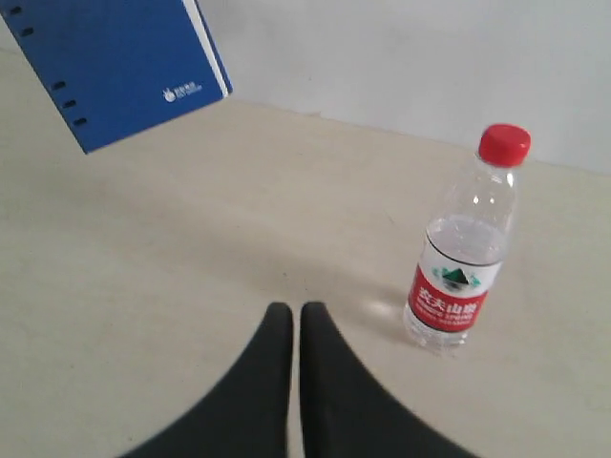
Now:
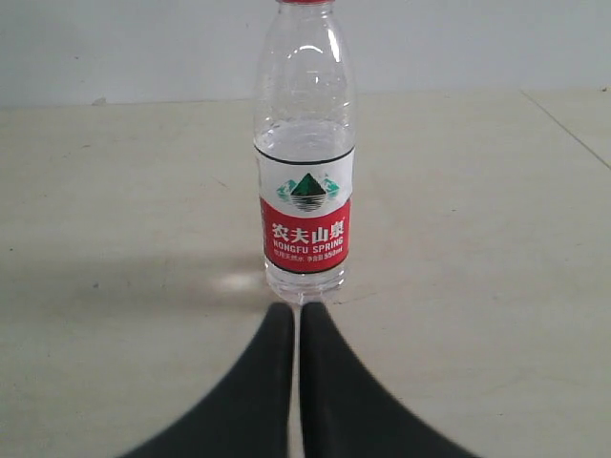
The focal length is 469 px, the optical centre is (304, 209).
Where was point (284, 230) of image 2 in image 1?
[428, 295]
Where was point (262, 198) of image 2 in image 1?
[419, 266]
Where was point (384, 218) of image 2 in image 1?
[518, 297]
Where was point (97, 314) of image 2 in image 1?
[282, 296]
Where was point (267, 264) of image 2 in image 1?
[407, 306]
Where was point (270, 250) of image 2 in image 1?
[413, 301]
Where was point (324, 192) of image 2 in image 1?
[467, 283]
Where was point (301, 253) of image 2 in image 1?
[435, 314]
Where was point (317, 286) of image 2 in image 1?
[440, 339]
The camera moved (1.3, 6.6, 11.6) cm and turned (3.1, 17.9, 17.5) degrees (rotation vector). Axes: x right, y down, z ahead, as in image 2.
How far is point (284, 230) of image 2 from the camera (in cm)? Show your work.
Same point in image 1: (428, 295)
Lens distortion: small
Without the rotation = (428, 295) rotated by (-3.1, -17.9, -17.5) degrees = (304, 299)
Parallax in y = 299 - 230 = 69 px
Pixels from centre = 299 - 209 = 90 px
Depth = (focal length * move down - pixels from centre * move ahead) / parallax = (469 * 6.6 - 90 * 11.6) / 69 = (3095.4 - 1044) / 69 = 2051.4 / 69 = 29.7 cm
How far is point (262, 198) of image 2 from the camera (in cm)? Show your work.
Same point in image 1: (419, 266)
Lens distortion: small
Without the rotation = (419, 266) rotated by (-3.1, -17.9, -17.5) degrees = (288, 275)
Parallax in y = 275 - 198 = 77 px
Pixels from centre = 275 - 209 = 66 px
Depth = (focal length * move down - pixels from centre * move ahead) / parallax = (469 * 6.6 - 66 * 11.6) / 77 = (3095.4 - 765.6) / 77 = 2329.8 / 77 = 30.3 cm
